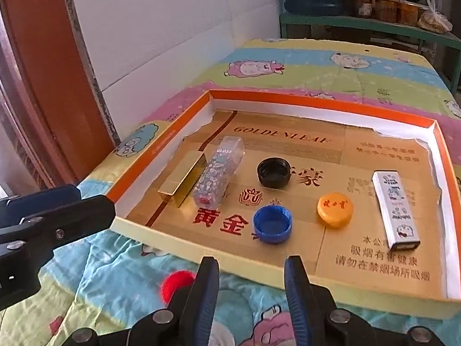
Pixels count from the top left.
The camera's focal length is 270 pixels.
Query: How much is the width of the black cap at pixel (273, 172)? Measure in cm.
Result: 3.1
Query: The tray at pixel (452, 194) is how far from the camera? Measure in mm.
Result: 195
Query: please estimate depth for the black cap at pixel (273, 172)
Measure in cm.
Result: 25.2
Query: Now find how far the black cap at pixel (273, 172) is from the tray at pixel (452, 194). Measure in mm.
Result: 169
